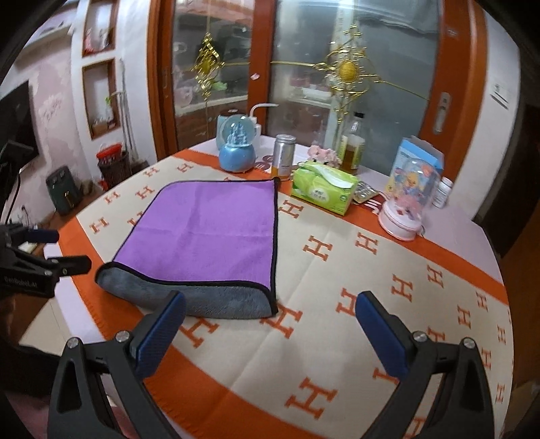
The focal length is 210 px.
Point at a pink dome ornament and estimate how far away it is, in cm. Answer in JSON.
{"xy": [405, 209], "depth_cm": 38.8}
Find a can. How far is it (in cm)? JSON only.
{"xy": [283, 155], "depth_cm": 48.0}
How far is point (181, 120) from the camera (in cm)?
107.6
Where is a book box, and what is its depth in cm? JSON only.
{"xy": [414, 147], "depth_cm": 41.2}
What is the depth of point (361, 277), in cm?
31.8
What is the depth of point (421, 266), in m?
0.340
